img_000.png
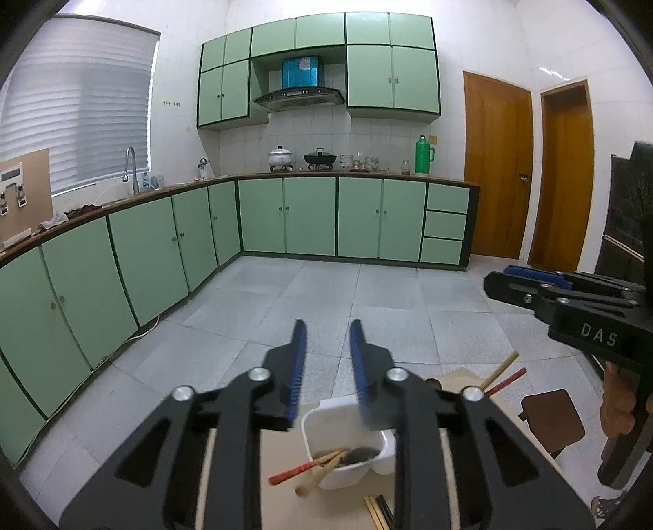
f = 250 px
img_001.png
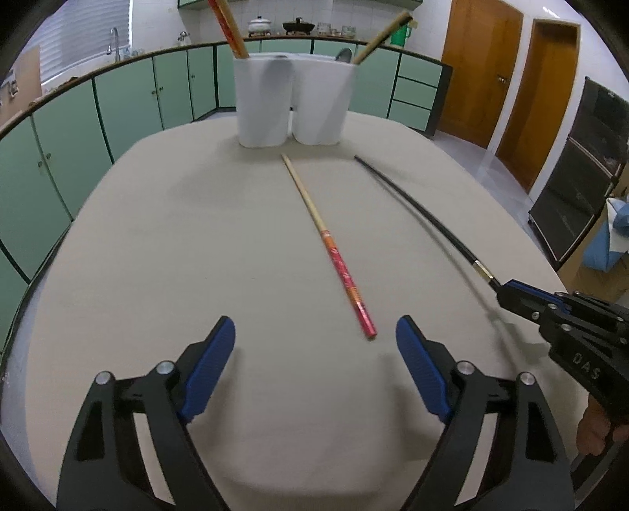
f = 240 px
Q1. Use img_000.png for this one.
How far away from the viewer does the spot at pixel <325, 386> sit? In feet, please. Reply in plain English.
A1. The distance between the lens and the spot at pixel <325, 386> is 3 feet.

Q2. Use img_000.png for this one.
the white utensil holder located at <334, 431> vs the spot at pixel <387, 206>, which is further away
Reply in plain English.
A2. Between the white utensil holder located at <334, 431> and the spot at pixel <387, 206>, the more distant from the lens is the spot at pixel <387, 206>.

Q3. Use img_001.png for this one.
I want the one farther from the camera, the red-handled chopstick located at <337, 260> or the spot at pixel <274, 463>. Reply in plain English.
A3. Between the red-handled chopstick located at <337, 260> and the spot at pixel <274, 463>, the more distant from the lens is the red-handled chopstick located at <337, 260>.

